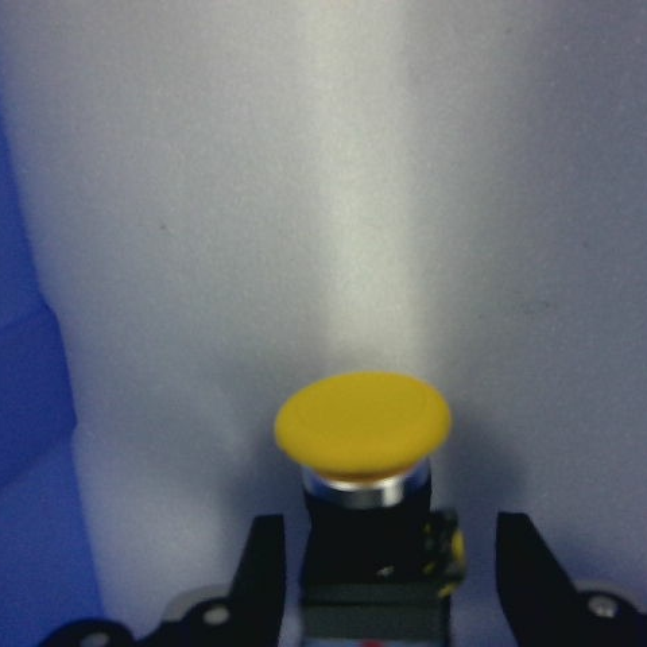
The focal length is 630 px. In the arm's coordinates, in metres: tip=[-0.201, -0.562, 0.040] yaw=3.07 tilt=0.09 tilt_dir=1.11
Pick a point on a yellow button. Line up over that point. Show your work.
Yellow button: at (355, 425)
Spot straight below the gripper: (389, 549)
Gap right in the picture: about -0.008 m
Gap up in the picture: about 0.039 m
Picture right, in the arm's axes = (cos(yaw), sin(yaw)) = (cos(3.07), sin(3.07)) = (-0.997, 0.072)
Picture up, in the arm's axes = (-sin(yaw), cos(yaw)) = (-0.072, -0.997)
Move = gap right * picture right + gap up * picture up = -0.008 * (-0.997, 0.072) + 0.039 * (-0.072, -0.997) = (0.005, -0.039) m
Goal = tip + move = (-0.201, -0.562) + (0.005, -0.039) = (-0.196, -0.601) m
Distance to move = sqrt(0.005^2 + (-0.039)^2) = 0.039 m
Already lined up (within 0.02 m)? 0.039 >= 0.02, so no
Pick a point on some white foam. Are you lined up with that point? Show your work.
White foam: at (480, 198)
Spot straight below the gripper: (389, 549)
Gap right in the picture: about 0.023 m
Gap up in the picture: about 0.088 m
Picture right, in the arm's axes = (cos(yaw), sin(yaw)) = (cos(3.07), sin(3.07)) = (-0.997, 0.072)
Picture up, in the arm's axes = (-sin(yaw), cos(yaw)) = (-0.072, -0.997)
Move = gap right * picture right + gap up * picture up = 0.023 * (-0.997, 0.072) + 0.088 * (-0.072, -0.997) = (-0.029, -0.086) m
Goal = tip + move = (-0.201, -0.562) + (-0.029, -0.086) = (-0.230, -0.648) m
Distance to move = sqrt((-0.029)^2 + (-0.086)^2) = 0.091 m
Lined up (within 0.02 m)? 0.091 >= 0.02, so no
